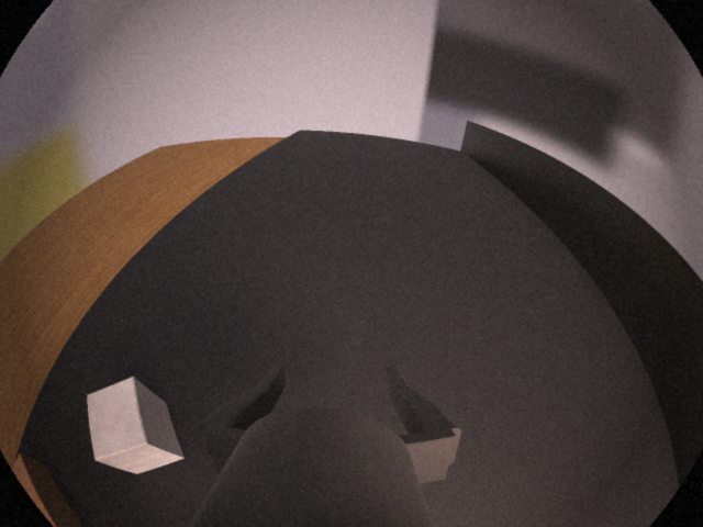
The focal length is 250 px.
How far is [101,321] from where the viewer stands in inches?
7.91

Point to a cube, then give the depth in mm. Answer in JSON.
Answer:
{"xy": [138, 424], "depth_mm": 97}

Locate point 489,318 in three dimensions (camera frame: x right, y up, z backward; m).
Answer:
(0.176, -0.071, -0.277)

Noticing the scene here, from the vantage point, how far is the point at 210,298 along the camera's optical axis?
0.265m

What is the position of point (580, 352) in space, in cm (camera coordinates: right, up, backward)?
(32.6, -12.7, -22.7)

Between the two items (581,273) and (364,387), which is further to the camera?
(581,273)

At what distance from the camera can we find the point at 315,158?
2.430ft

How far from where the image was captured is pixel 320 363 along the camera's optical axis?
21.9 cm

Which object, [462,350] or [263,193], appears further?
[263,193]

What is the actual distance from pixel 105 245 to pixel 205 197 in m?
1.744

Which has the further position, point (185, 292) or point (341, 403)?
point (185, 292)

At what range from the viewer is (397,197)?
0.540 metres

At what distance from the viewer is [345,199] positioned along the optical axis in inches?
19.84

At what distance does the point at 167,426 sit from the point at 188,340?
0.100m

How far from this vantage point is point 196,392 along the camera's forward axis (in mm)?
174

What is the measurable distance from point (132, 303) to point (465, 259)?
49.9cm

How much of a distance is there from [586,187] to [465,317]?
0.511 m

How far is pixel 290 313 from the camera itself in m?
0.263
